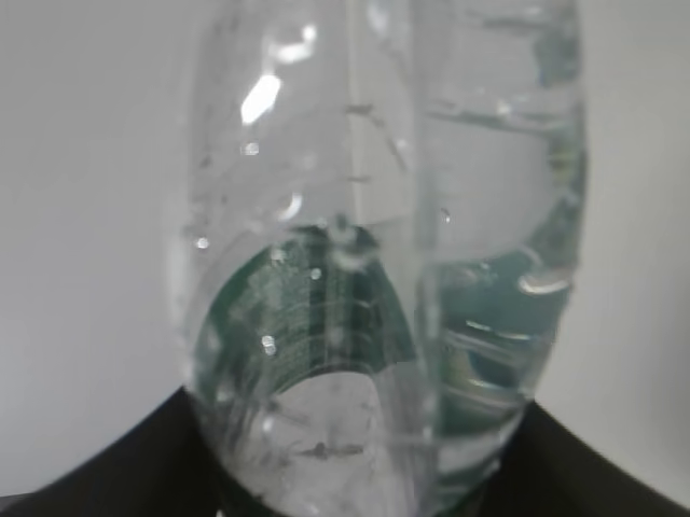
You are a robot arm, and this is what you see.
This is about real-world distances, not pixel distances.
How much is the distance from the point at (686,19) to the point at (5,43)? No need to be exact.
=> 13 in or so.
